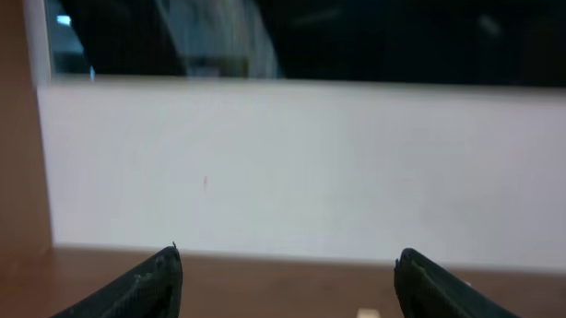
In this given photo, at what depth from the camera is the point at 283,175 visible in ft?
2.034

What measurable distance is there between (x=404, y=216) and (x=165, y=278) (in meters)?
0.610

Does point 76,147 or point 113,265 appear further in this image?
point 76,147

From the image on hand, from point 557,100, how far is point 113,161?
89.8 cm

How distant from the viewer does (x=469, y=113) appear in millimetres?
571

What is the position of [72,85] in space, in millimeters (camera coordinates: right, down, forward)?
(-433, -152, 618)

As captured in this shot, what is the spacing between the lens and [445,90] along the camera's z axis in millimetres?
567

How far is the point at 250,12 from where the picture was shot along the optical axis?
1.870 ft

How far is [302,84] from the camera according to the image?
58.4 cm

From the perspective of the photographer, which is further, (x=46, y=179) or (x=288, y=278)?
(x=46, y=179)

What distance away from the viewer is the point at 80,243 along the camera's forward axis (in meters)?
0.676

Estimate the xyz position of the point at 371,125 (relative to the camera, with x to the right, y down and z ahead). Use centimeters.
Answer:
(17.5, -6.6, 58.9)

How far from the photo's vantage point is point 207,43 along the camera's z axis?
58.7 centimetres

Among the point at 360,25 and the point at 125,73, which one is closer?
the point at 360,25

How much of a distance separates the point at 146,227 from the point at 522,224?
0.799 meters

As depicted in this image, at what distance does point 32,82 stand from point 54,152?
147mm

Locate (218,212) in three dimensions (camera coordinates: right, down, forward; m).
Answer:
(-0.137, 0.114, 0.644)

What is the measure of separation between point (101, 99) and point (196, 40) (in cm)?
23.4

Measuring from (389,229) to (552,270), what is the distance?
1.184 ft

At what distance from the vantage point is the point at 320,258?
0.646m

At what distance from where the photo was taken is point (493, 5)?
1.755 feet
